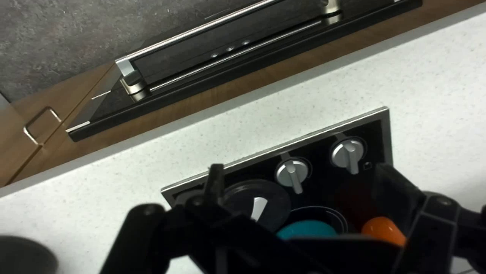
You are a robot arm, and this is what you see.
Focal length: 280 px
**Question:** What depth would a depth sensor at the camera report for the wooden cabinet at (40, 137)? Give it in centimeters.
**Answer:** 51.8

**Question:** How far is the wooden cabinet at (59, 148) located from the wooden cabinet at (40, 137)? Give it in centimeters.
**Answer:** 11.9

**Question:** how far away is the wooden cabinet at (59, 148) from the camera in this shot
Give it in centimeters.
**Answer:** 44.0

